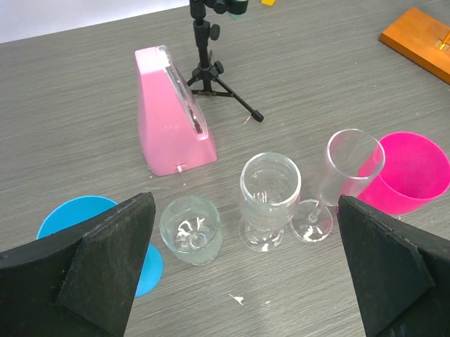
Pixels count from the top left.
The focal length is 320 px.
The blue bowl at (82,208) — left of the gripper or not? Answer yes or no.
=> Yes
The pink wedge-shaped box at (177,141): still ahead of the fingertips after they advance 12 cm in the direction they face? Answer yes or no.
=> Yes
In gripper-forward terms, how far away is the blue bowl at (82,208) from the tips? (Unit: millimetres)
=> 88
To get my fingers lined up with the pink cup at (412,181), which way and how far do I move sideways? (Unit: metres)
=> right: 0.201
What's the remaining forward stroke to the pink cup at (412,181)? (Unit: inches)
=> 5.7
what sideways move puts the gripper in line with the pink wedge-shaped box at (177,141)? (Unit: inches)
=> left: 3.9
